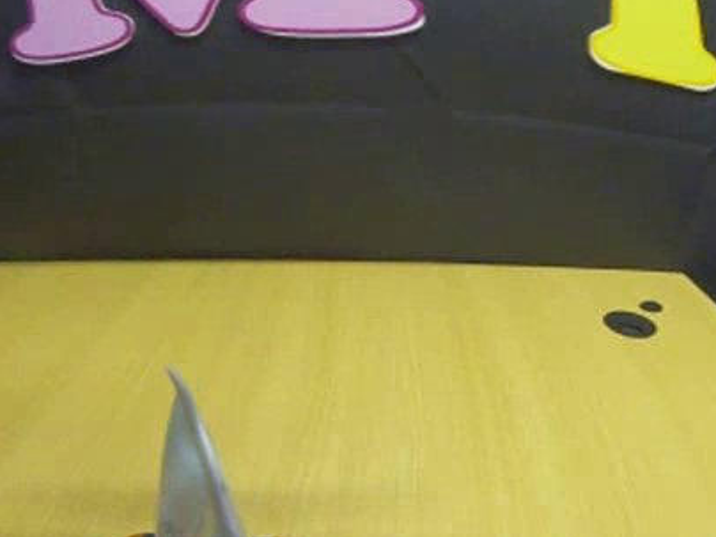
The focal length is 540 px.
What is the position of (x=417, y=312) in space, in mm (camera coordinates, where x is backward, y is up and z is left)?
(-502, -45, -56)

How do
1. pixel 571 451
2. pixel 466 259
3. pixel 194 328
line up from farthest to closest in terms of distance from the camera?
pixel 466 259
pixel 194 328
pixel 571 451

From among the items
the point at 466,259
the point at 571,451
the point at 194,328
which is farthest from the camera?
the point at 466,259

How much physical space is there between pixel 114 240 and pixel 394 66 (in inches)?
14.81

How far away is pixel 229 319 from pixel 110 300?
0.451ft

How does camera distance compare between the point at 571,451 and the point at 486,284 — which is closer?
the point at 571,451

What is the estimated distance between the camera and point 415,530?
0.894 ft

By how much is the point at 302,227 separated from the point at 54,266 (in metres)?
0.304

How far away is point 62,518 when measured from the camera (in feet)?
0.815

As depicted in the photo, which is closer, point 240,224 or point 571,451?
point 571,451

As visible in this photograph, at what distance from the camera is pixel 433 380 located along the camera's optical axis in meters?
0.411

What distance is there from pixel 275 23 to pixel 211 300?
314 millimetres

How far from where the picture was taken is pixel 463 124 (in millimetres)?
507

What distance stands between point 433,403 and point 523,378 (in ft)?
0.303

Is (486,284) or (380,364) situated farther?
(486,284)

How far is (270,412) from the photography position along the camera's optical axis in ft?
1.187

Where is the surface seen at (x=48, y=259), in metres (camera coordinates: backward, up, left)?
(-0.581, 0.024, 0.372)

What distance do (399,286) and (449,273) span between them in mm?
70

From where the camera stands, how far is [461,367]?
427 millimetres

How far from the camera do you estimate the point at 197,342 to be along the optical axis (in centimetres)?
44.2

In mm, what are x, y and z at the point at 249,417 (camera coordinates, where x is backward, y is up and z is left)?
(-355, -117, 74)

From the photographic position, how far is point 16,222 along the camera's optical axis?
536 millimetres

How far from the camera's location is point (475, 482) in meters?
0.311
